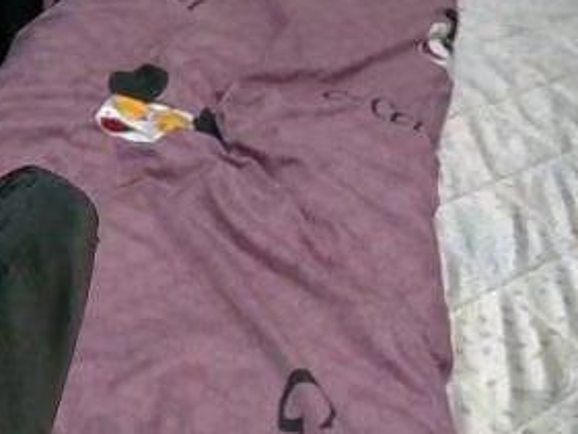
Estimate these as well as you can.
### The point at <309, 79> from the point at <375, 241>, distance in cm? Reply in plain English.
The Euclidean distance from the point at <309, 79> to the point at <375, 241> measures 21.9 cm.

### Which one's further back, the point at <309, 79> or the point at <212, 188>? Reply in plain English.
Between the point at <309, 79> and the point at <212, 188>, the one lying at greater depth is the point at <309, 79>.

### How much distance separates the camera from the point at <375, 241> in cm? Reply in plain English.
Along the camera's viewing axis, the point at <375, 241> is 61.8 cm out.

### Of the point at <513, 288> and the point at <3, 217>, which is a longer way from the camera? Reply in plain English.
As for the point at <513, 288> and the point at <3, 217>, the farther away is the point at <513, 288>.

